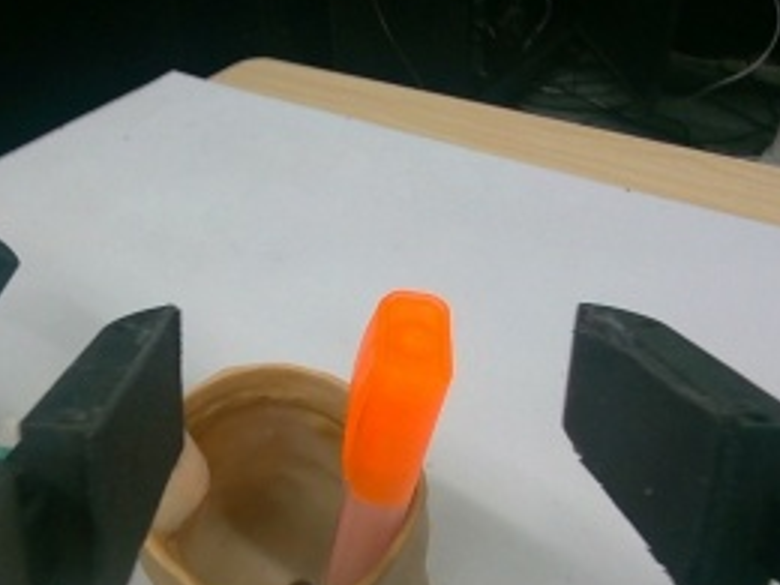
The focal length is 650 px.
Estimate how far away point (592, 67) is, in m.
1.764
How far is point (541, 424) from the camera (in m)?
0.249
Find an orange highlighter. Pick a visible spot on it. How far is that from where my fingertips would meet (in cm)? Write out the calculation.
Where the fingertips would meet: pixel (368, 349), depth ≈ 11.2 cm
Orange highlighter: pixel (394, 403), depth ≈ 11.3 cm
Ahead = object depth − fingertip depth = 11.3 − 11.2 = 0.1 cm
Right of the fingertips ≈ 0.5 cm
Down from the fingertips ≈ 1.0 cm
Total distance = √(ahead² + right² + down²) = √(0.1² + 0.5² + 1.0²) = 1.1 cm
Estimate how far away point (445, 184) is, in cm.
38.5
